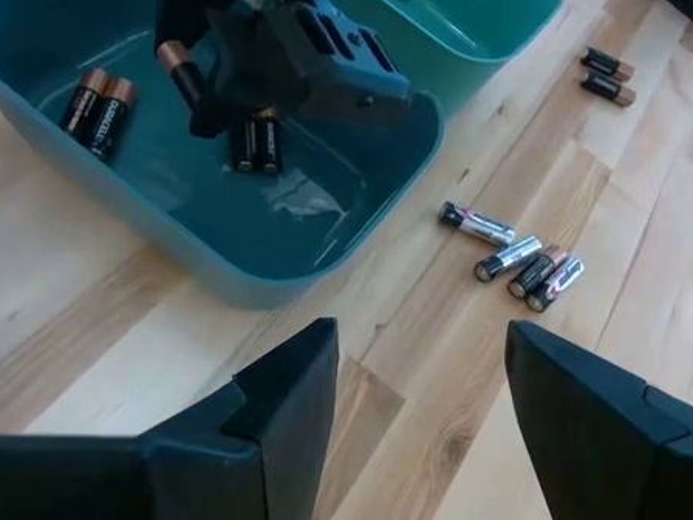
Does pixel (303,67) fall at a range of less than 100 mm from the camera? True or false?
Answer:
False.
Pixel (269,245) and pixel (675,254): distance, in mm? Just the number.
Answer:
312
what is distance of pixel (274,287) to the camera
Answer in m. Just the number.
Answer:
0.193
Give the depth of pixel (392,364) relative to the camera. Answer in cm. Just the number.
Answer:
27.4
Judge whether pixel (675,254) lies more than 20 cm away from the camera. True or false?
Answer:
True.
